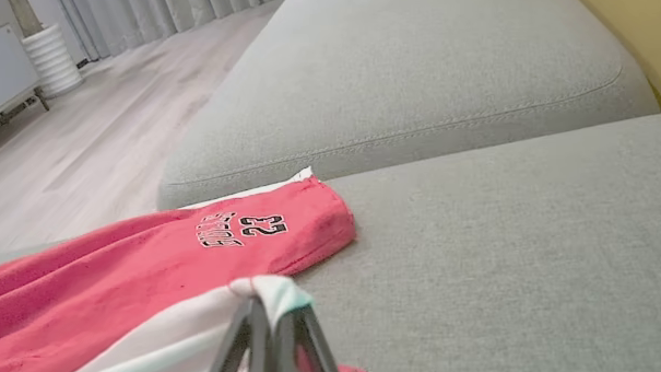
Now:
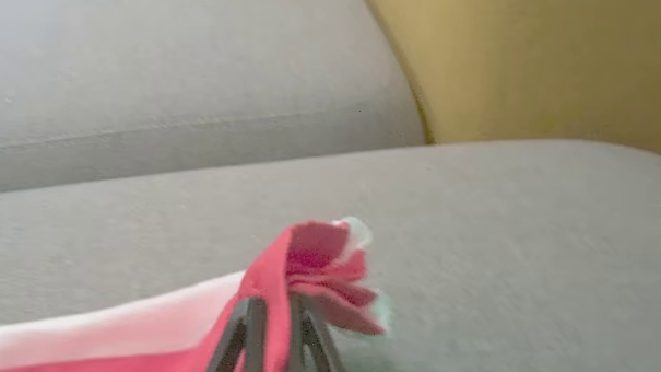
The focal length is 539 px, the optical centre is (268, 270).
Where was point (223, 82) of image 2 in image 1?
[458, 88]
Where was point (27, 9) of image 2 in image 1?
[277, 60]
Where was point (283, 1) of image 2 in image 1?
[503, 15]
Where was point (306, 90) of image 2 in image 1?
[538, 84]
